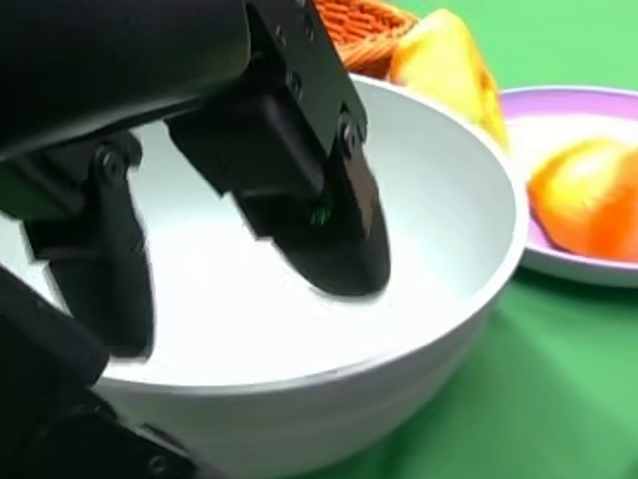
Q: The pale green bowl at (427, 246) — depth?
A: About 30.9 centimetres
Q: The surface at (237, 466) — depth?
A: About 20.6 centimetres
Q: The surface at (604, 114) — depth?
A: About 46.6 centimetres
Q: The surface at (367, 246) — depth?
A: About 12.5 centimetres
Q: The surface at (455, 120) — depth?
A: About 30.6 centimetres
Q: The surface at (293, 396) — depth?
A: About 17.9 centimetres
